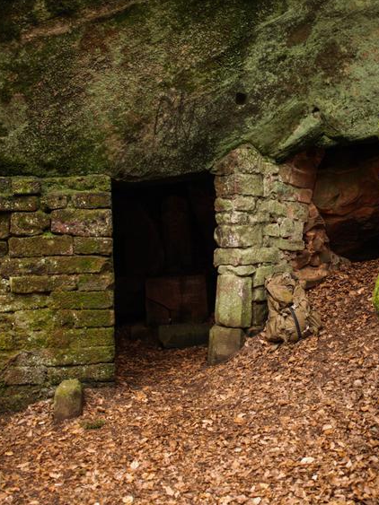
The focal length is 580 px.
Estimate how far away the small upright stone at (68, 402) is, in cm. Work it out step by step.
Endpoints: (68, 379), (68, 419)
True size ~ 32.6 cm
Size in the image = 419 - 379 = 40 px
Distance from the camera = focal length * true size / size in the image = 580 * 32.6 / 40 = 472.7 cm
